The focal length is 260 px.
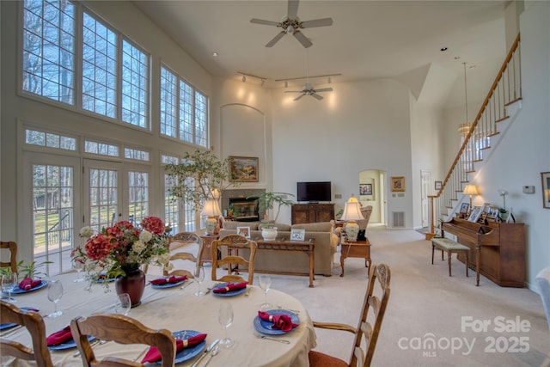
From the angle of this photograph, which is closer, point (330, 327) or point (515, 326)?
point (330, 327)

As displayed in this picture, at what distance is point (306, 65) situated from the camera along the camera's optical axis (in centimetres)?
816

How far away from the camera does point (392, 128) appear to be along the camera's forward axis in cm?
905

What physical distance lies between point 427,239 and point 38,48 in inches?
346

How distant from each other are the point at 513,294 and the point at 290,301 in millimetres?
3578

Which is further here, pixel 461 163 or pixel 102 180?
pixel 461 163

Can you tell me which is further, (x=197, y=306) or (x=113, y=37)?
(x=113, y=37)

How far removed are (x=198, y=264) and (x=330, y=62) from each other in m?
7.54

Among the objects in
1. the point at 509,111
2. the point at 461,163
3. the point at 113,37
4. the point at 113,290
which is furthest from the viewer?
the point at 461,163

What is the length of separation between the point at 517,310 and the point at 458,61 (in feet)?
24.8

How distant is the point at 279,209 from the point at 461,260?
5774 millimetres

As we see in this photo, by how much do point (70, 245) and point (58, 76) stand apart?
2.58m

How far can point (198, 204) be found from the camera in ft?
22.5

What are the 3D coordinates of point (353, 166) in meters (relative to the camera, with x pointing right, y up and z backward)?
(2.84, 0.62, -9.31)

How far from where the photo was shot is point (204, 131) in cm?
848

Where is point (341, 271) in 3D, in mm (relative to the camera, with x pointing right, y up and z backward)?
(1109, -1460, -4293)

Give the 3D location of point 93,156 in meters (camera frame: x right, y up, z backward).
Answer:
(-3.10, 0.45, -4.39)

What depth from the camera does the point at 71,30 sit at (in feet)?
13.6

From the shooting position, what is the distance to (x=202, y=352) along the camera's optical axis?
112 cm

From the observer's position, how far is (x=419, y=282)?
3867mm

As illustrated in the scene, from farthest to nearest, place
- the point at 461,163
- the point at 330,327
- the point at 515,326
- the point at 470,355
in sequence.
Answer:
the point at 461,163
the point at 515,326
the point at 470,355
the point at 330,327

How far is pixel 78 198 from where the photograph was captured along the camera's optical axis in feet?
13.5

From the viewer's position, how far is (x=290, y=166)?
32.3ft
